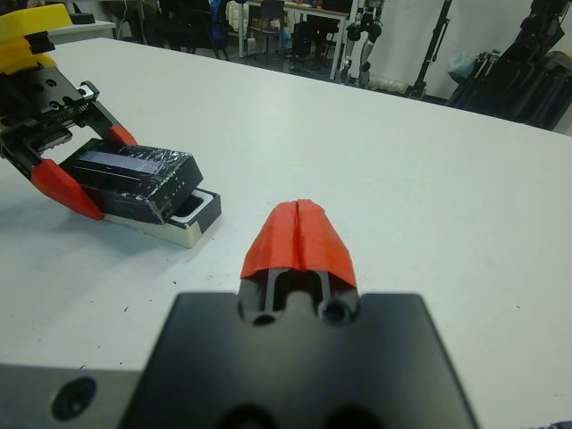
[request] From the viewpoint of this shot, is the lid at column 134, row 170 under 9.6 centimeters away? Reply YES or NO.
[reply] NO
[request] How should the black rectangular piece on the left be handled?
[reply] Hold it gently by its sides and keep it level so it isn't crushed or tipped.
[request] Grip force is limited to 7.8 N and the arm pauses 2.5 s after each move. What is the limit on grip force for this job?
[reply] 7.8 N
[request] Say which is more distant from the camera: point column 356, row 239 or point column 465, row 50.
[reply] Point column 465, row 50.
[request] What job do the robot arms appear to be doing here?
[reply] One arm seems to be putting a black cover onto a white base, or taking it off.
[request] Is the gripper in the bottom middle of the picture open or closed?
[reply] It is closed, with its red fingertips pressed together.
